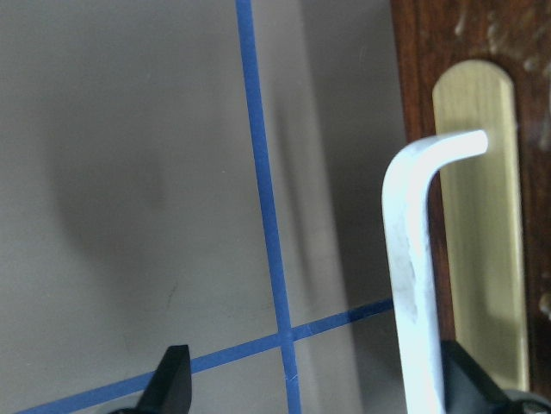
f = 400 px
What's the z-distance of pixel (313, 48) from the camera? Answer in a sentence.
Looking through the camera, pixel (313, 48) is about 10.4 in away.
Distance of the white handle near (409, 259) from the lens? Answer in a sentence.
From the lens, the white handle near (409, 259) is about 5.2 in away.
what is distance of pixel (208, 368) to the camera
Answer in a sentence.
The camera is separated from pixel (208, 368) by 10.3 in.
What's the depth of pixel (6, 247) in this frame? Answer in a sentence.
From where the picture was taken, pixel (6, 247) is about 8.3 in away.
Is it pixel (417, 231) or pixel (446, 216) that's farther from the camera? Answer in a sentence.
Of pixel (417, 231) and pixel (446, 216), the more remote from the camera is pixel (446, 216).
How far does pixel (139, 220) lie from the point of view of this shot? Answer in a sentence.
Pixel (139, 220) appears at a camera distance of 9.2 in.
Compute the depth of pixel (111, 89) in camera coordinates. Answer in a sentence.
Pixel (111, 89) is at a depth of 8.7 in.
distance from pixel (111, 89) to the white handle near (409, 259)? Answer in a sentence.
From pixel (111, 89) to the white handle near (409, 259) it is 7.2 in.
